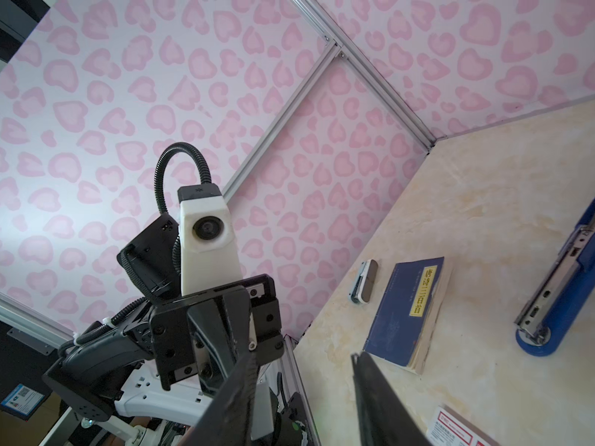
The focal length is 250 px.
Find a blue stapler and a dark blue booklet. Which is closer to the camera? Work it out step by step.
Blue stapler: at (549, 313), depth ≈ 27.9 cm
Dark blue booklet: at (405, 319), depth ≈ 43.2 cm
Compare the depths: 27.9 < 43.2
Closer to the camera: blue stapler
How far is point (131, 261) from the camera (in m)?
0.244
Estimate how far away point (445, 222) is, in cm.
51.1
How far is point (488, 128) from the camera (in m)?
0.577
